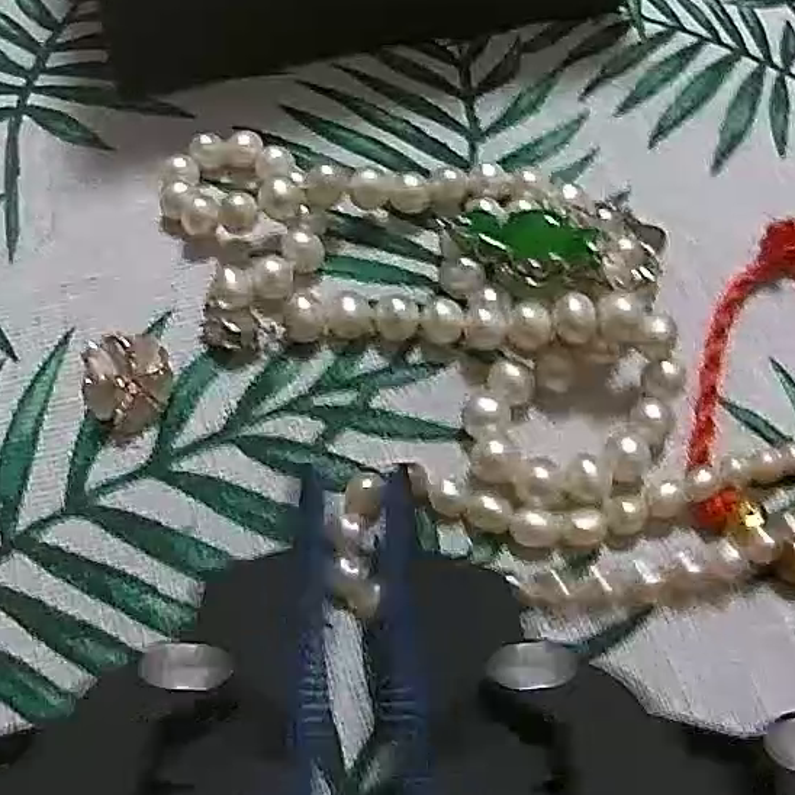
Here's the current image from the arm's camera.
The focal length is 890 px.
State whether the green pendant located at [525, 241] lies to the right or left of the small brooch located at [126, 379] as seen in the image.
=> right
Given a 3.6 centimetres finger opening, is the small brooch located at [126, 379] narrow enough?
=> Yes.
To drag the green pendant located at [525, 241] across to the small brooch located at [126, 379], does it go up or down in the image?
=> down
